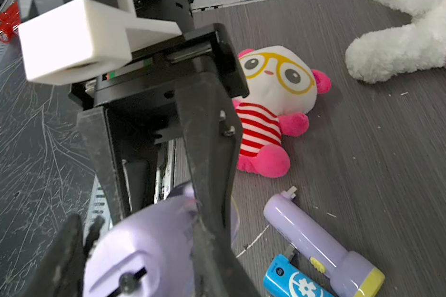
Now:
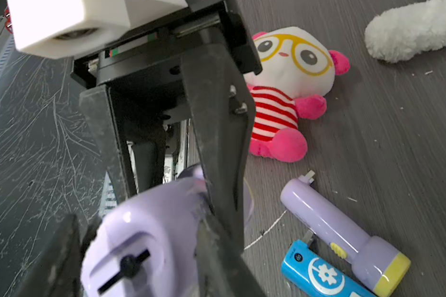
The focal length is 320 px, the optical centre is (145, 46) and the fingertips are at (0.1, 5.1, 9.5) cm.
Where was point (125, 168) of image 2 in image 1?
[119, 187]
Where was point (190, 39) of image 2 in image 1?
[183, 66]
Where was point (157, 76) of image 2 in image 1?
[152, 99]
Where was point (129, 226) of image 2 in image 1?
[128, 245]
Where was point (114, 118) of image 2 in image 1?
[110, 139]
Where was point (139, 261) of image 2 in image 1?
[137, 278]
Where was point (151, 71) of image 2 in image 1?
[147, 94]
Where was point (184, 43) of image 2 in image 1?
[178, 69]
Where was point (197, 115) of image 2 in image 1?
[189, 139]
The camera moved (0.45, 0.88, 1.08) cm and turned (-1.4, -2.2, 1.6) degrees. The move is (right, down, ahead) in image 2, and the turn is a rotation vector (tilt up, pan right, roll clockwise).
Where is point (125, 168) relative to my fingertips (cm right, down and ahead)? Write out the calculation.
Same point in image 1: (119, 187)
Lens distortion: small, but non-square pixels can throw off triangulation
Depth ≈ 15.7 cm
Right of the camera ≈ -1.0 cm
Down from the camera ≈ 5.6 cm
From the fingertips = (right, down, depth) − fingertips = (-1.0, 5.6, 15.7) − (0.1, 5.1, 9.5) = (-1.1, 0.5, 6.2) cm
Would the fingertips close on that exact spot? no
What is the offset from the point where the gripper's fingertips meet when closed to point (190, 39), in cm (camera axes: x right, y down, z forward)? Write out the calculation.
Same point in image 1: (183, 66)
Lens distortion: small
Corrected for the turn = (183, 66) rotated by (1.4, 2.2, -1.6) degrees = (196, 57)
Disparity in y = 57 − 39 = 18 px
Pixels from centre = 57 − 46 = 11 px
Depth = (focal length × move down − pixels from centre × move ahead) / disparity = (320 × 0.88 − 11 × 1.08) / 18 = (281.6 − 11.88) / 18 = 269.72 / 18 = 15.0 cm
Right of the camera = (x − centre x) × depth / focal length = (190 − 145) × 15.0 / 320 = 2.1 cm
Down from the camera = (y − centre y) × depth / focal length = (39 − 46) × 15.0 / 320 = -0.3 cm
From the fingertips = (right, down, depth) − fingertips = (2.1, -0.3, 15.0) − (0.1, 5.1, 9.5) = (2.0, -5.4, 5.5) cm
Would the fingertips close on that exact spot? no
